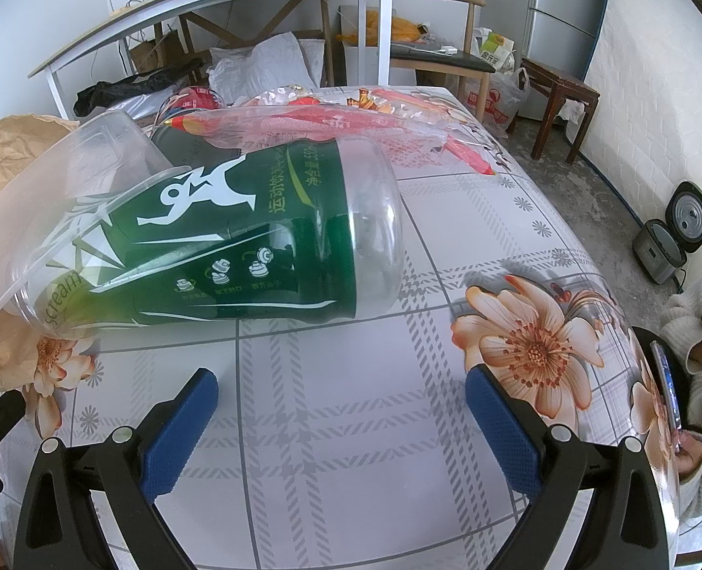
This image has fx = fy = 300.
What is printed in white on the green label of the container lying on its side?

It has a white human silhouette, along with some small white cup-like pictures and pale streaks.

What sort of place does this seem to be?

It looks like a lived-in room with wooden chairs, a stool, a fridge-like appliance and a bare grey floor.

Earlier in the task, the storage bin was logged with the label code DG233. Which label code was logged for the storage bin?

DG233

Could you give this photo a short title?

Robot gripper facing a cluttered table

How far do you reckon the surface at [309, 144] is from the floral tablecloth at [393, 454]?

Roughly 4.3 inches.

